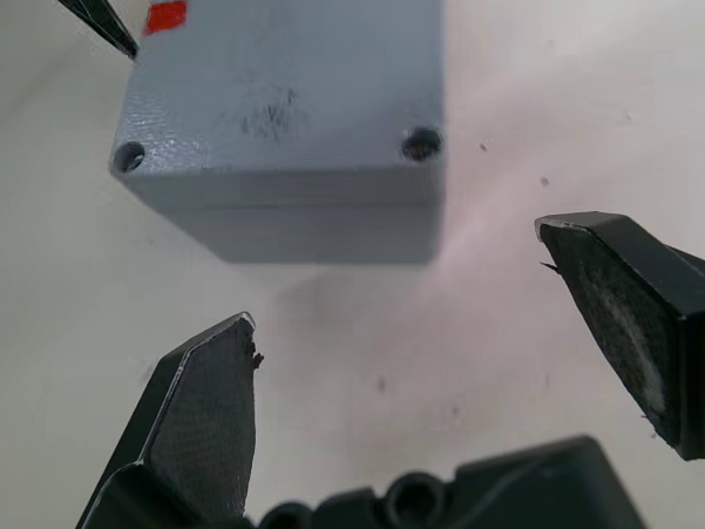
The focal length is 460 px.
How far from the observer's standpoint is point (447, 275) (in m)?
0.13

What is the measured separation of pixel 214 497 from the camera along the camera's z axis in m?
0.07

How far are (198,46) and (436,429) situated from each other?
0.11 m

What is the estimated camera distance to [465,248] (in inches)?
5.30

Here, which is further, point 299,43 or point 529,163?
point 529,163

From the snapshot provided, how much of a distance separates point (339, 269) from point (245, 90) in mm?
60

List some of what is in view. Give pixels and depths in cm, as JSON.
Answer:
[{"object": "lid", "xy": [286, 81], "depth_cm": 9.3}]

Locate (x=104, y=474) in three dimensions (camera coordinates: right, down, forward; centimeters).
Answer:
(-3.4, 2.9, 6.3)

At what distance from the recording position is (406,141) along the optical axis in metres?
0.09

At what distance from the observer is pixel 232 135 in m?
0.09

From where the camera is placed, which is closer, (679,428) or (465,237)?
(679,428)

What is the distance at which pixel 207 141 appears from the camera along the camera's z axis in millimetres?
91

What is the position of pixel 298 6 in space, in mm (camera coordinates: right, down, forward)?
(-12, -56, 98)

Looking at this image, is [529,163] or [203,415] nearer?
[203,415]

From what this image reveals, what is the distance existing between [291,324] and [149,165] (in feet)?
0.19

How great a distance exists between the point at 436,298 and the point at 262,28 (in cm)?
8.2

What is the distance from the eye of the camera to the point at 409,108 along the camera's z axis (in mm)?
88

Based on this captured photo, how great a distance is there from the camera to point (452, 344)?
12.7 centimetres
